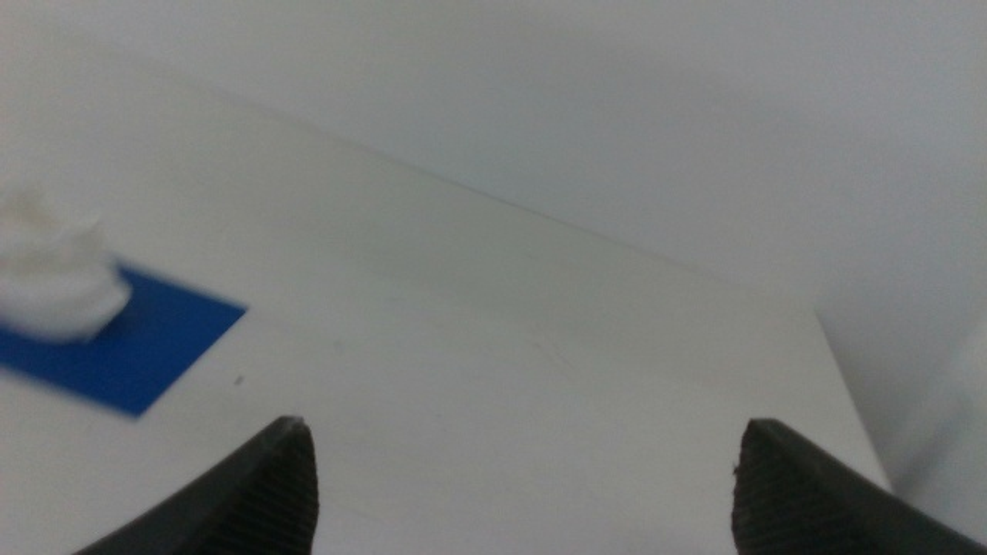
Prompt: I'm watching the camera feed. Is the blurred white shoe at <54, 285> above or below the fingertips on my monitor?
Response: Above

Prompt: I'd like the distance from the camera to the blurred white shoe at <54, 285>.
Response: About 33.2 centimetres

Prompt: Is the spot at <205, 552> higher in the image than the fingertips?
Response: No

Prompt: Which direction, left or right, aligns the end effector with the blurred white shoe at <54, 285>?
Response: Left

